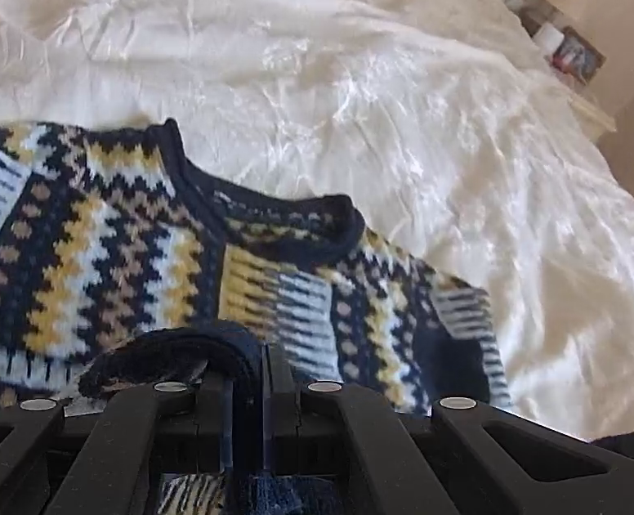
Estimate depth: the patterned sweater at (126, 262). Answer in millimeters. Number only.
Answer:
370
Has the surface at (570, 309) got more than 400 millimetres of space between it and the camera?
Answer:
Yep.
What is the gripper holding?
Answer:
A fold of knitted fabric
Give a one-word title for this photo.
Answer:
Knitwear
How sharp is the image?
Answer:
Slightly soft and grainy
